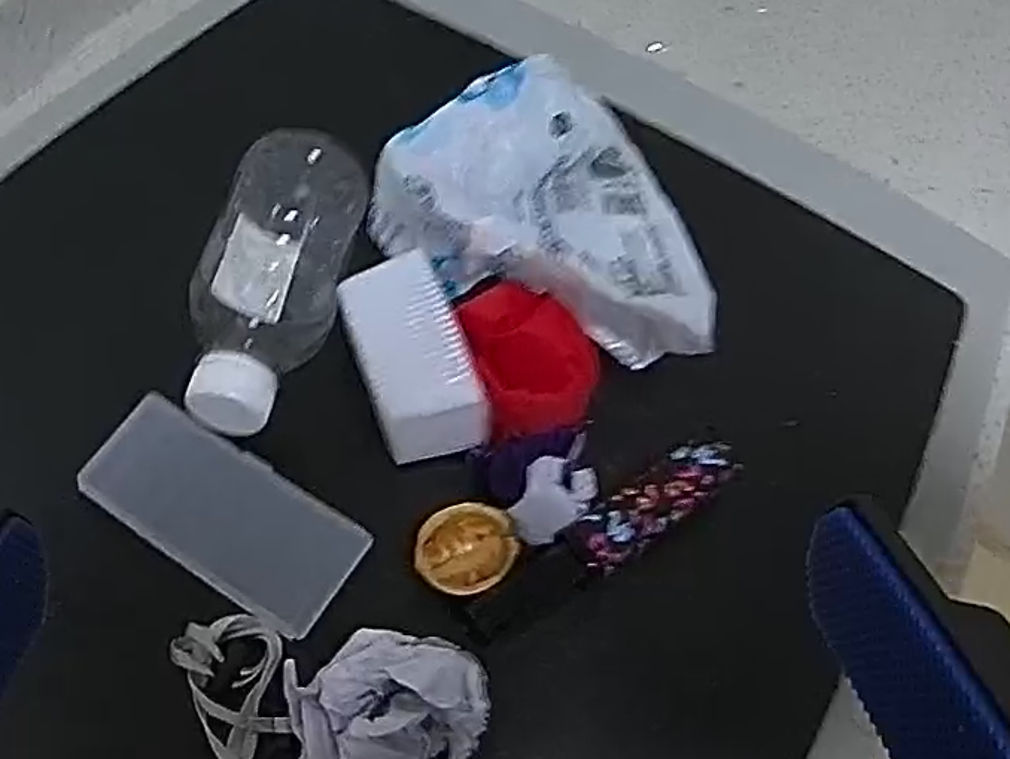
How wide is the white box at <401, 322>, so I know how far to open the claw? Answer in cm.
3.8 centimetres
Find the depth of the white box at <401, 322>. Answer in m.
0.340 metres
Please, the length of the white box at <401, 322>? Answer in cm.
7.6 centimetres
